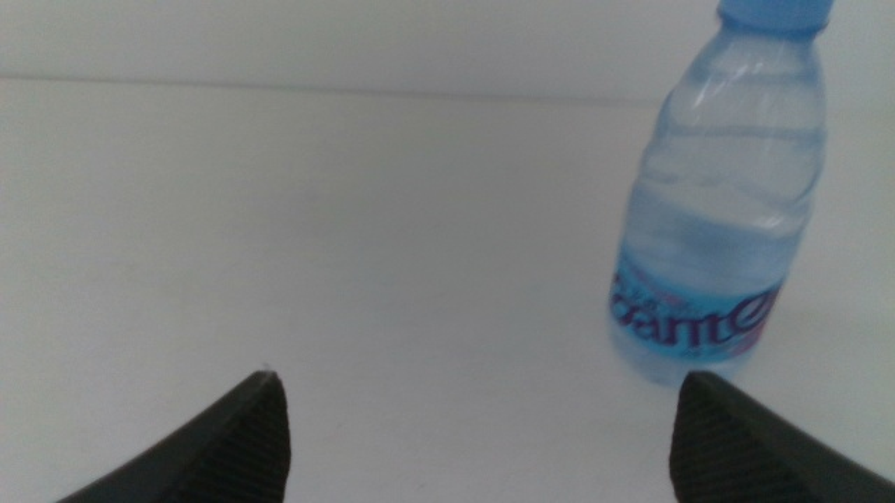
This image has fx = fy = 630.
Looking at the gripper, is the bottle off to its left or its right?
right

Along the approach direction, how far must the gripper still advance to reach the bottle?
11.9 centimetres

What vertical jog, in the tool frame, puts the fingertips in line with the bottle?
2.6 centimetres up

